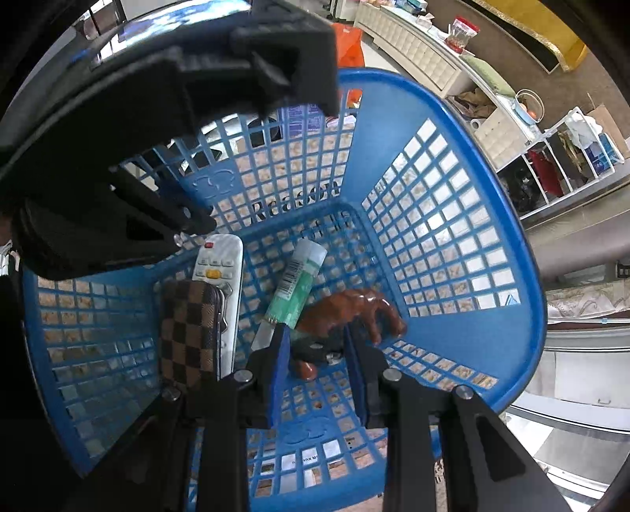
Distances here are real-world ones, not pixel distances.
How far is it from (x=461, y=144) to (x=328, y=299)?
0.168 meters

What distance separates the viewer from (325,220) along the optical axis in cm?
23.9

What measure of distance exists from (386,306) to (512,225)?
14.8cm

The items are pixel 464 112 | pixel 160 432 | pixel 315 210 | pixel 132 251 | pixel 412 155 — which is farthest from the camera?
pixel 464 112

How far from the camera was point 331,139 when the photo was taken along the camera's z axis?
150mm

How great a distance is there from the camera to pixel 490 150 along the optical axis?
107.1 cm

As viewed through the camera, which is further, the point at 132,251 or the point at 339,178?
the point at 339,178

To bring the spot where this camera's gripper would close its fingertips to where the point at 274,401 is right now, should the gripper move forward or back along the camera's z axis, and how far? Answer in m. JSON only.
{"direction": "back", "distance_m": 0.060}

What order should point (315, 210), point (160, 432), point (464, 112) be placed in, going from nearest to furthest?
point (160, 432) < point (315, 210) < point (464, 112)

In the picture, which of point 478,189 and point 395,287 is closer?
point 478,189

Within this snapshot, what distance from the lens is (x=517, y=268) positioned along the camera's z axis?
0.328 feet

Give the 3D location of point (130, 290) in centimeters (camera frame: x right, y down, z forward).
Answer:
(-17.1, 2.0, 17.4)

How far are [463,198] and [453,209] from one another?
0.014 m

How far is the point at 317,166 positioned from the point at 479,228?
0.124 m

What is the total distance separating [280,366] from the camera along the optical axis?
0.090 m

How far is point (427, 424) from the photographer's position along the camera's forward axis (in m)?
0.052

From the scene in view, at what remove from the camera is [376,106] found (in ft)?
0.400

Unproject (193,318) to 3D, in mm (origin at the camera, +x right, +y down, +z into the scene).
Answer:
(-97, 39, 170)

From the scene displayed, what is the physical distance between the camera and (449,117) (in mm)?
103

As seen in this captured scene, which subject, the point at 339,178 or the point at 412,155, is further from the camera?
the point at 339,178

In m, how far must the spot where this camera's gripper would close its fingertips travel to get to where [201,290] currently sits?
0.102

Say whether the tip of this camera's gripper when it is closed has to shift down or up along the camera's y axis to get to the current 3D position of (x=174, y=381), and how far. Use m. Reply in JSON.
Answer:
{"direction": "down", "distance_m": 0.061}

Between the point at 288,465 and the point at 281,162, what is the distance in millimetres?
202

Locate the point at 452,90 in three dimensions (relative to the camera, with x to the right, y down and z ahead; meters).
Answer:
(0.901, -1.180, 1.089)

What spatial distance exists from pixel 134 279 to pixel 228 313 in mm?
103

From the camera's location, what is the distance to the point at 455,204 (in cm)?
13.6

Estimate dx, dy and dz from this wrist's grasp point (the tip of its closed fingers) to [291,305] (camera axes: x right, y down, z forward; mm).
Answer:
(-23, -5, 77)
